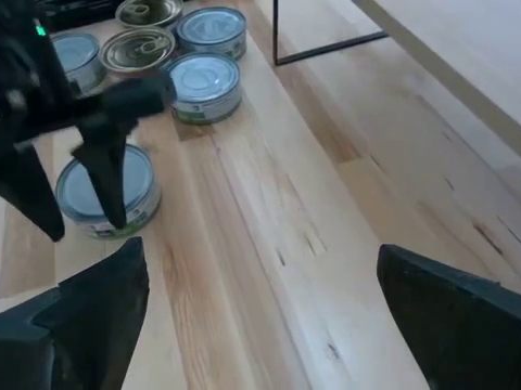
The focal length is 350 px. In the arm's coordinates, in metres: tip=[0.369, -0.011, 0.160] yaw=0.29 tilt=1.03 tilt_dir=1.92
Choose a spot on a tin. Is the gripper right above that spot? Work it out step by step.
Tin: pixel (212, 28)
Spot straight below the gripper: (274, 374)
Error right in the image ≈ -0.051 m
Error up in the image ≈ 0.375 m
Image right, in the arm's axes = (cos(yaw), sin(yaw)) = (cos(0.29), sin(0.29)) = (0.958, 0.286)
Image up, in the arm's axes = (-sin(yaw), cos(yaw)) = (-0.286, 0.958)
Move = error right * image right + error up * image up = -0.051 * (0.958, 0.286) + 0.375 * (-0.286, 0.958) = (-0.156, 0.345) m
Target = tip + move = (0.369, -0.011) + (-0.156, 0.345) = (0.213, 0.334) m
Distance to move = sqrt((-0.156)^2 + 0.345^2) = 0.379 m
Lined up (within 0.02 m)? 0.379 >= 0.02, so no
